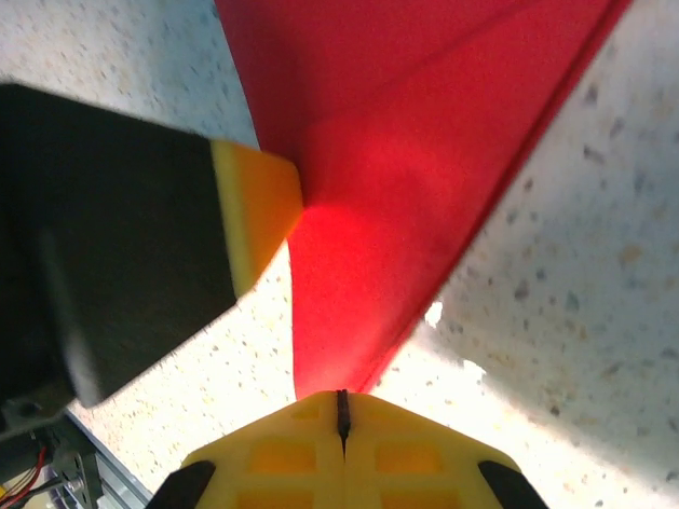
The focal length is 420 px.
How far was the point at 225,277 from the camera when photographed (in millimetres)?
88

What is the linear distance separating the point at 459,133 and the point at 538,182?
0.019 m

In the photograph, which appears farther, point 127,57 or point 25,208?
point 127,57

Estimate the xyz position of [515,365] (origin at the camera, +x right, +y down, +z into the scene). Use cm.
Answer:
(4.0, 2.5, 9.5)

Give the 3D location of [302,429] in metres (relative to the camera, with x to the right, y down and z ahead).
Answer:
(-0.006, 0.030, 0.072)

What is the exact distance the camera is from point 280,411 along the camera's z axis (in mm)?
80

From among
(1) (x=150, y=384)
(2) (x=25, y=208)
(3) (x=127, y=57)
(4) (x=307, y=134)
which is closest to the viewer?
(2) (x=25, y=208)

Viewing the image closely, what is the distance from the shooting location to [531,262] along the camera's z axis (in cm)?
8.7

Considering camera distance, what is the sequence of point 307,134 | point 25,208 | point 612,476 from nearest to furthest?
point 25,208 < point 612,476 < point 307,134

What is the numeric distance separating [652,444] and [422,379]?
1.95 inches

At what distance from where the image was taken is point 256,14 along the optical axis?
0.378 ft

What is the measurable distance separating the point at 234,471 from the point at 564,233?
0.072m

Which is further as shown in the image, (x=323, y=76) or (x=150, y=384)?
(x=150, y=384)

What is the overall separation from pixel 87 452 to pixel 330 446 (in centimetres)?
33.2

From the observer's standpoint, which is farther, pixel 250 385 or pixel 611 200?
pixel 250 385

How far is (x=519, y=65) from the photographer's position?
0.079m

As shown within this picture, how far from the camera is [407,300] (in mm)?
107

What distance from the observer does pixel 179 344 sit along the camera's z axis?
8.6cm

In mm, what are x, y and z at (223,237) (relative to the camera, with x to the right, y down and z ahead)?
(-23, -3, 86)

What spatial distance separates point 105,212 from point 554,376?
0.094m

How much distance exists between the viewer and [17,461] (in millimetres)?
332

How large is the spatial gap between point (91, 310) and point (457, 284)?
76mm

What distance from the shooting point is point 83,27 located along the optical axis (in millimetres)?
173
